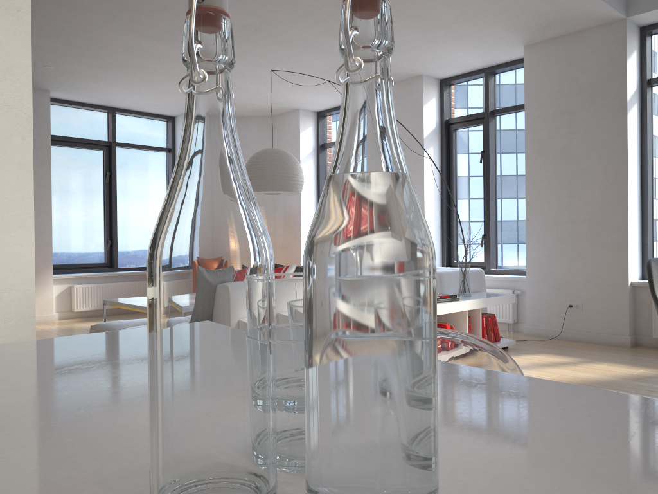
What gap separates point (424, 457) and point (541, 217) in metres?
5.94

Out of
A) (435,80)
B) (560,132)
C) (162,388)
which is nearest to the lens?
(162,388)

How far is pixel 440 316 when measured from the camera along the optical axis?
4.96 m

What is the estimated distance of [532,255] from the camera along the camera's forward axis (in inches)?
231

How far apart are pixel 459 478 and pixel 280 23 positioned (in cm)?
537

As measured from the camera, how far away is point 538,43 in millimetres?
5800

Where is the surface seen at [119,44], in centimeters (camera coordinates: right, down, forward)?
(-211, -203, 572)

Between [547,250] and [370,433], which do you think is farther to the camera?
[547,250]

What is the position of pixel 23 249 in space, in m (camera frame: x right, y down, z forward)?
(-0.94, 0.01, 1.76)

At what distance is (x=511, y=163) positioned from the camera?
653cm

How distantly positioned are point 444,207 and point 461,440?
683 centimetres

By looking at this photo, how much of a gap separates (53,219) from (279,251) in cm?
325

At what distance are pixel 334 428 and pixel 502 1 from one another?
17.2 ft

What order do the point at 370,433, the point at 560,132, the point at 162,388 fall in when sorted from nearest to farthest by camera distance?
1. the point at 370,433
2. the point at 162,388
3. the point at 560,132

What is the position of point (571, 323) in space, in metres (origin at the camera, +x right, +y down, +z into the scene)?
(2.38, 0.75, 5.59)

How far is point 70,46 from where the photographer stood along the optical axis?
18.9 ft

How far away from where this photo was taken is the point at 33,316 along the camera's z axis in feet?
5.82

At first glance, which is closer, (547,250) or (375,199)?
(375,199)

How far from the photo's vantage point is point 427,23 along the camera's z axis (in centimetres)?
526

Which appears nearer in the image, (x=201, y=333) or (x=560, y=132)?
(x=201, y=333)

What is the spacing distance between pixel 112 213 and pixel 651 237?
6.90 meters

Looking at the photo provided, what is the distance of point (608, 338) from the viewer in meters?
5.32

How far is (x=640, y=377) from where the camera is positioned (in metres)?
4.08
